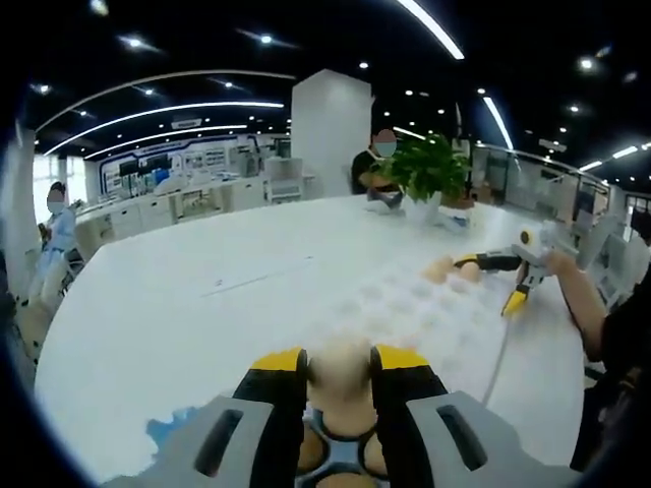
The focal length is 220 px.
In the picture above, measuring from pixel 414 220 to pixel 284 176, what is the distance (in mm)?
2346

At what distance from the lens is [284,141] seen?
185.42 inches

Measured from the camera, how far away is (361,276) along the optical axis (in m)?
0.41

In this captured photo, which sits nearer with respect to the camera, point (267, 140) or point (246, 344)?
point (246, 344)

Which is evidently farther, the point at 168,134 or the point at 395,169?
the point at 168,134

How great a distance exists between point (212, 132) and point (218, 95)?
1.33m

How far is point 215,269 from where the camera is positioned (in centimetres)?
41.1

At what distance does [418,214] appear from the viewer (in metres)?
0.76

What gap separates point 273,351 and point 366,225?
1.839 feet

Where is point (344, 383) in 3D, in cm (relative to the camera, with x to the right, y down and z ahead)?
(0.5, 6.8, 9.4)

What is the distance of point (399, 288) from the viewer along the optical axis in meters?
0.32

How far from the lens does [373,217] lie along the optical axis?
0.83m

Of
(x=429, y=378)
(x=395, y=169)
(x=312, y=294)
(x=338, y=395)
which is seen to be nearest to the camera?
(x=429, y=378)

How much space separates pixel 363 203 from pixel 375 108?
12.120 feet

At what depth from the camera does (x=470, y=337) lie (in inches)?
8.25

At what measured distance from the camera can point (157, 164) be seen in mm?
3487

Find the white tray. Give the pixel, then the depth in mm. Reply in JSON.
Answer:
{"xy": [409, 317], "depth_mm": 252}

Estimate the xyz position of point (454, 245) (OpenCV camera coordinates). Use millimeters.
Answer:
(355, -8, 568)
